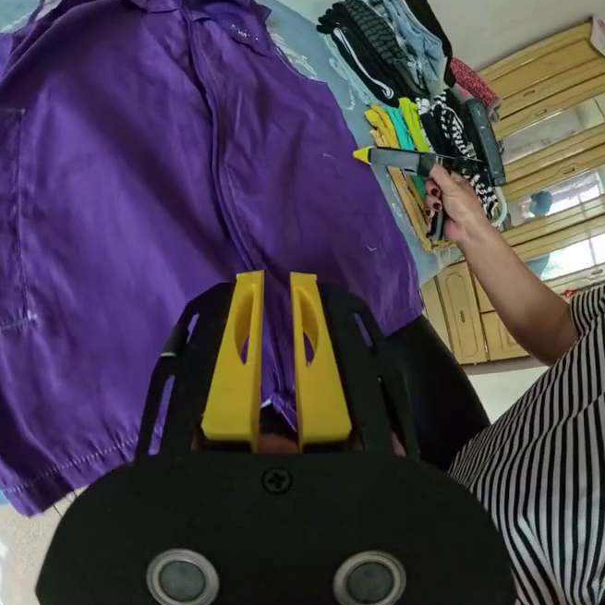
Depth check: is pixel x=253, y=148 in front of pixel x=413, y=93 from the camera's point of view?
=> yep
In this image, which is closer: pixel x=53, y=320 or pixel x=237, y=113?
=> pixel x=53, y=320
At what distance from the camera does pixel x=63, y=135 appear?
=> 13.5 cm
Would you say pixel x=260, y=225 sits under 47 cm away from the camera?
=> yep
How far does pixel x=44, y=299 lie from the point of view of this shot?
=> 12.8 cm
